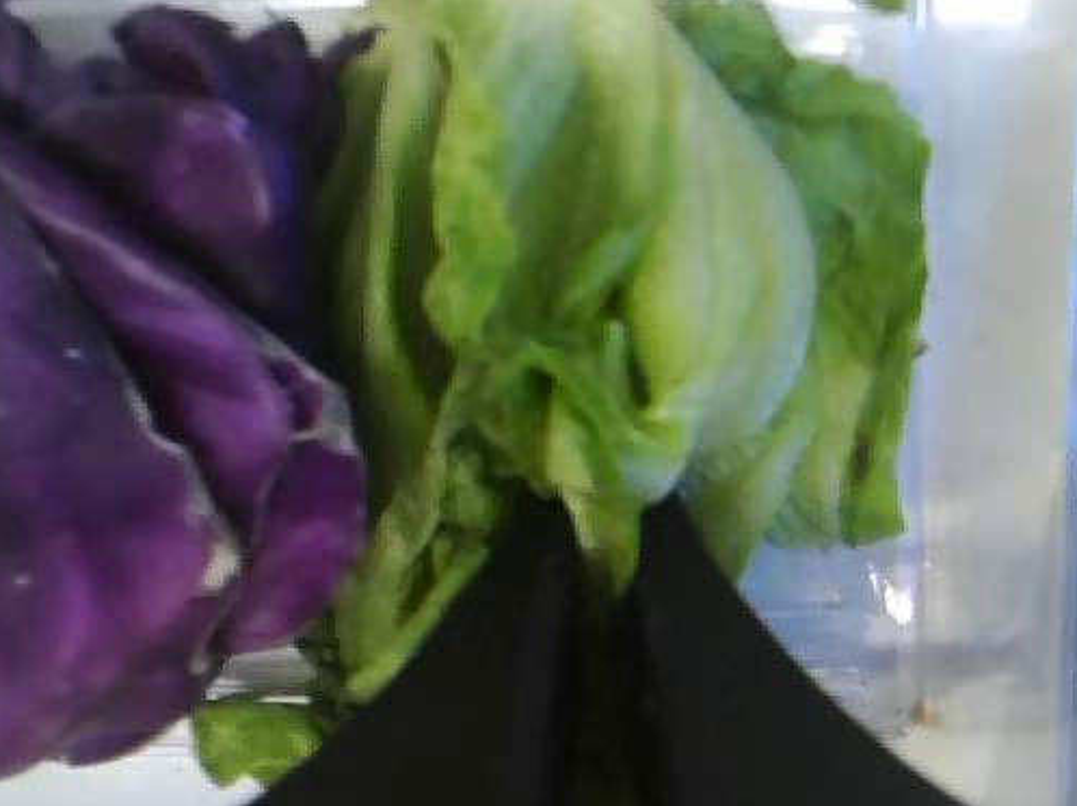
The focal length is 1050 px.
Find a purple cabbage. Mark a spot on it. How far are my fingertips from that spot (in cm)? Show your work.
Where the fingertips would meet: at (603, 566), depth ~ 11.9 cm
Purple cabbage: at (81, 437), depth ~ 10.6 cm
Ahead = object depth - fingertip depth = 10.6 - 11.9 = -1.3 cm
Right of the fingertips ~ -5.2 cm
Down from the fingertips ~ -1.7 cm
Distance = sqrt(ahead**2 + right**2 + down**2) = sqrt((-1.3)**2 + (-5.2)**2 + (-1.7)**2) = 5.6 cm
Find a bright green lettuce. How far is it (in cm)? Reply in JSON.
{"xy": [600, 264], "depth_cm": 10.3}
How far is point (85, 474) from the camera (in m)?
0.107
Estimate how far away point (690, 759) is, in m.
0.073
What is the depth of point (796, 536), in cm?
13.0
